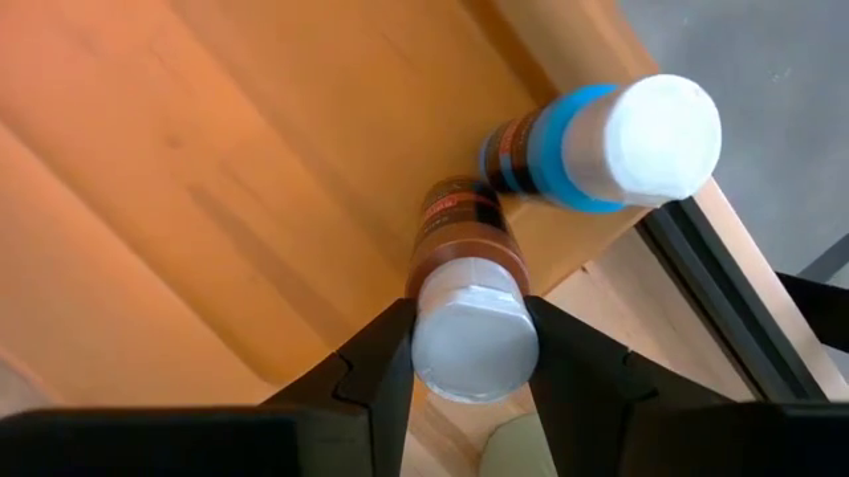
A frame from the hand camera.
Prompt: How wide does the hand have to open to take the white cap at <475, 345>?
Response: 2.4 cm

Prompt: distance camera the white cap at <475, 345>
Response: 8.9 cm

